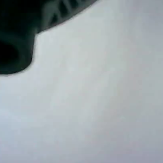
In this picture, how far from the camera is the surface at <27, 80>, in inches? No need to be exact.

9

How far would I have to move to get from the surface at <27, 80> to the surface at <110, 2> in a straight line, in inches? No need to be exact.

5

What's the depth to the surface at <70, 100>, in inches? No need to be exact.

9

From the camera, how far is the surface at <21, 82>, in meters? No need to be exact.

0.23

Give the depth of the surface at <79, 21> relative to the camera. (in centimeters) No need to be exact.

21

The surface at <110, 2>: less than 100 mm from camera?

no

